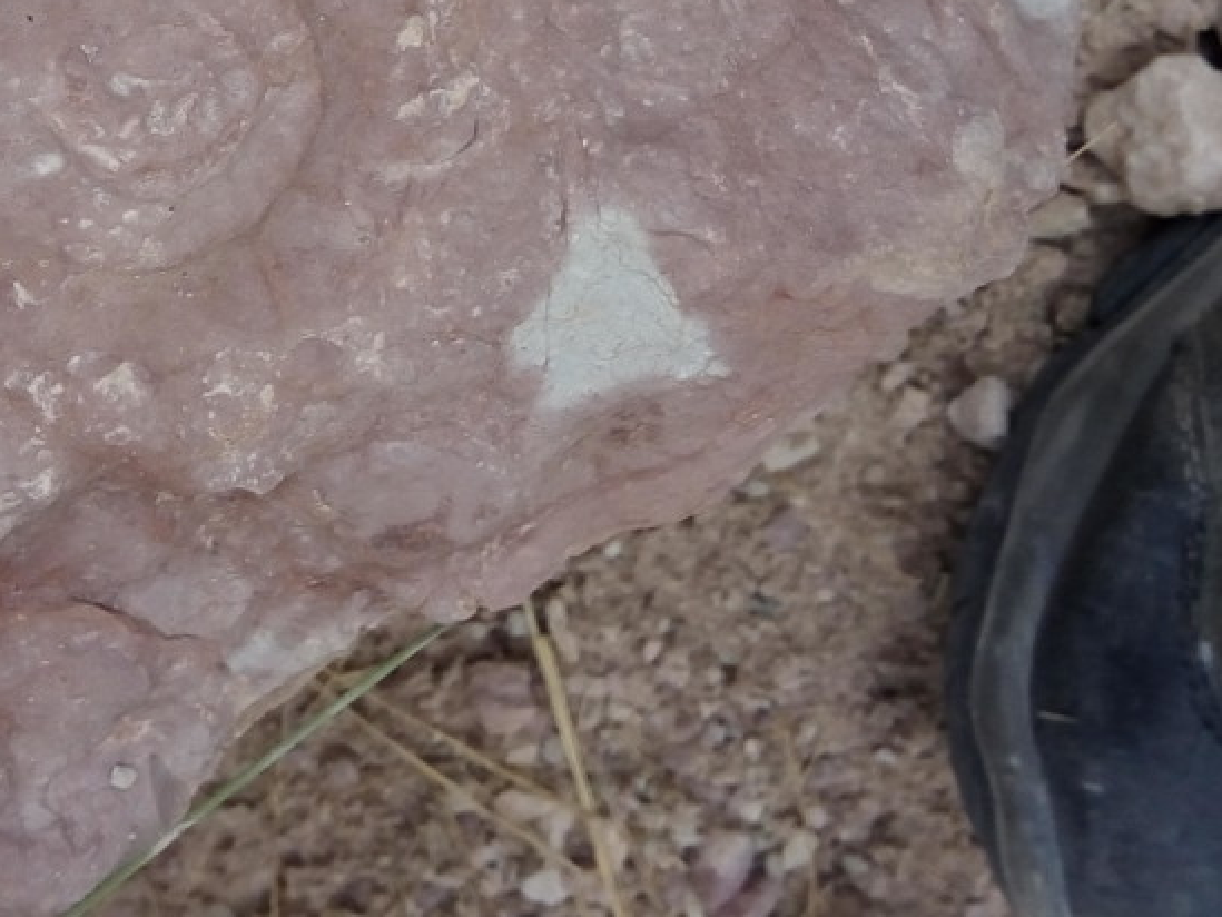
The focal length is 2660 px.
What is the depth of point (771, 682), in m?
0.380
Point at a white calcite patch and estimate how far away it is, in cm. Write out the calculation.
Pixel: (608, 317)
Edge pixels: (559, 408), (651, 239)
Span in the image = sqrt((651 - 559)**2 + (408 - 239)**2) = 192 px
Physical span ~ 2.0 cm
Distance = focal length * physical span / span in the image = 2660 * 2.0 / 192 = 27.7 cm
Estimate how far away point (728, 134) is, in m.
0.272
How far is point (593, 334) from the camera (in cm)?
27.4
